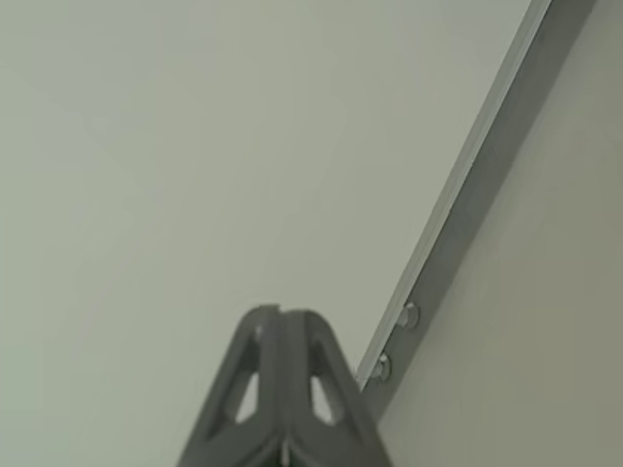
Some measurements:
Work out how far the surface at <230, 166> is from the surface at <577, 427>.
~0.403 meters
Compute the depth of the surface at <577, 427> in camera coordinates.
Depth: 0.660 meters.
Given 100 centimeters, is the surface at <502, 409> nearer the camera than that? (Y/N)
Y
